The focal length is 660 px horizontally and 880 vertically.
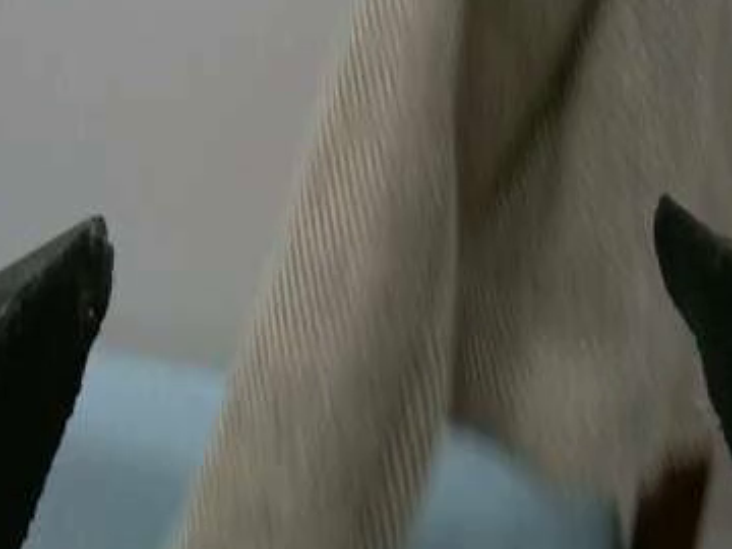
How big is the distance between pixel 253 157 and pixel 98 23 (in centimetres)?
18.3

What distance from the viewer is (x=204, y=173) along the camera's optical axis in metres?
0.66

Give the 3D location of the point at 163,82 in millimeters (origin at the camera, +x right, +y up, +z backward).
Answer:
(-200, 143, -638)

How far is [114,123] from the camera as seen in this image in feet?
2.14

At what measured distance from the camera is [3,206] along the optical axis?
687mm

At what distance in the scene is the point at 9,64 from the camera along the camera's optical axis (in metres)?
0.65

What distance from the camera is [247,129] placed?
2.086 feet

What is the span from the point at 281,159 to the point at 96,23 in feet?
0.69

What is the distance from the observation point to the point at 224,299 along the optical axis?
0.68 metres

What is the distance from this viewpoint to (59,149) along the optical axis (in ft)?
2.19

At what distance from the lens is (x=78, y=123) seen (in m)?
0.66

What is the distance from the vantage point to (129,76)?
0.64 metres

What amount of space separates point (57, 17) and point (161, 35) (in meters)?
0.11

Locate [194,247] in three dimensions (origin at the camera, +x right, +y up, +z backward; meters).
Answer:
(-0.178, 0.022, -0.673)

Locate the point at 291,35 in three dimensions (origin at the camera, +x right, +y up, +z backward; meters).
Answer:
(-0.069, 0.166, -0.603)
